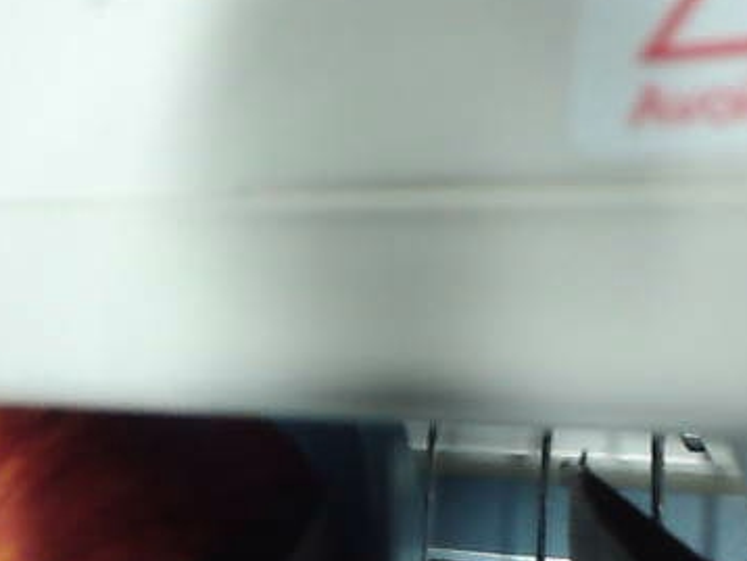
Query: Figure out the distance from the fingertips to the apple at 7,528.
Result: 0.061 m
